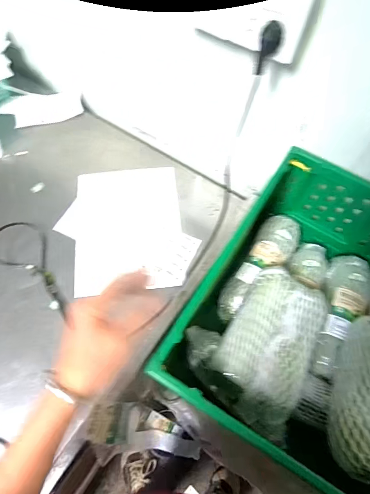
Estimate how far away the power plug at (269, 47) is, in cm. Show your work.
Edge pixels: (269, 21), (261, 74)
Actual span ≈ 6.7 cm
Span in the image = √((269 − 261)² + (74 − 21)²) = 54 px
Focal length ≈ 310 px
Depth = focal length × actual span ÷ span in the image = 310 × 6.7 ÷ 54 = 38.5 cm
